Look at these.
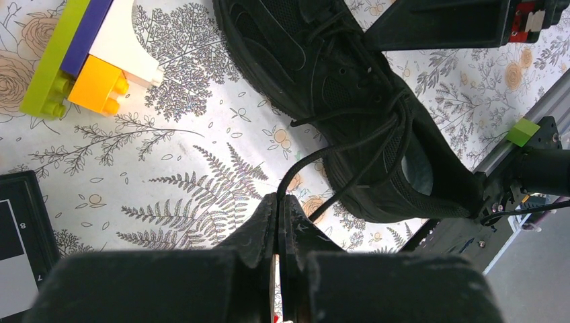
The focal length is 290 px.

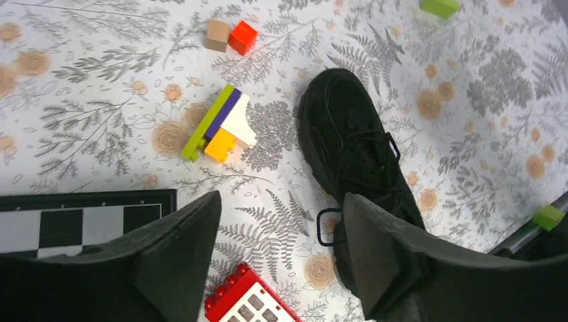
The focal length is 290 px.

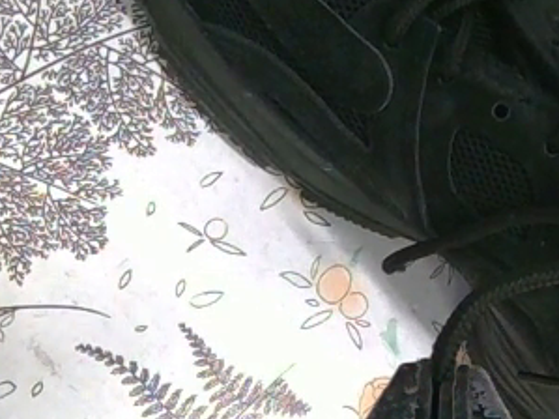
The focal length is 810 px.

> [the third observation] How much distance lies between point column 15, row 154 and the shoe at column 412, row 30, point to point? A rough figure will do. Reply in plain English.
11 cm or so.
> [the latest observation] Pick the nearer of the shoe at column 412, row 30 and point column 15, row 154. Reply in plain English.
I'd say the shoe at column 412, row 30.
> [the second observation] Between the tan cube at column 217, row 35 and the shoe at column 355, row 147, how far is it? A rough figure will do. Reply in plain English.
Around 21 cm.
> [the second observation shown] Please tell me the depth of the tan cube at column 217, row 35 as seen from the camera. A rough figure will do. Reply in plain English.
Close to 33 cm.
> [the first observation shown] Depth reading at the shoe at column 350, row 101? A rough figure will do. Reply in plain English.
Its depth is about 21 cm.
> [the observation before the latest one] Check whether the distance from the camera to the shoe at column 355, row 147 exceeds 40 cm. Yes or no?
No.
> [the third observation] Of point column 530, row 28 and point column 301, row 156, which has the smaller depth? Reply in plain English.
Point column 530, row 28 is closest.
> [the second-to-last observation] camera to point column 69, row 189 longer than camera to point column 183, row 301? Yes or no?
Yes.
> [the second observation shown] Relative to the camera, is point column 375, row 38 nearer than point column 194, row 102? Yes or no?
No.
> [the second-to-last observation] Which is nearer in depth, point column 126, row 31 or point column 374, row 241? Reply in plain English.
Closer: point column 374, row 241
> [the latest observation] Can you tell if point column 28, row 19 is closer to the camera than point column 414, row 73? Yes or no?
No.
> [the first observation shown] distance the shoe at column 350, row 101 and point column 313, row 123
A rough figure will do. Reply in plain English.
Around 5 cm.
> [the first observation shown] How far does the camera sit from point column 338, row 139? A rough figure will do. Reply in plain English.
Its depth is about 24 cm.
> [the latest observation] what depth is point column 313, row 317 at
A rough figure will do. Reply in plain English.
It's roughly 26 cm from the lens.
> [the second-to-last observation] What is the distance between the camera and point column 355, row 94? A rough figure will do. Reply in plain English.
That's 32 cm.
